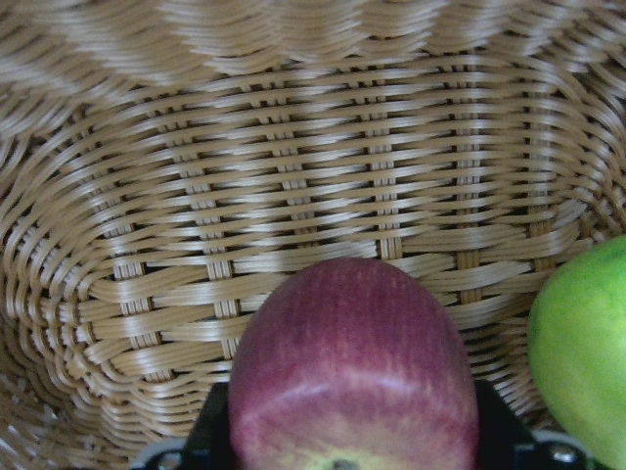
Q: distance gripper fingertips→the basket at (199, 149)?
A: 10.2 centimeters.
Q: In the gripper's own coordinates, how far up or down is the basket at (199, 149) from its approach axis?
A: Up: 8.7 centimeters.
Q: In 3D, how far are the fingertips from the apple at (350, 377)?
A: 4.8 centimeters.
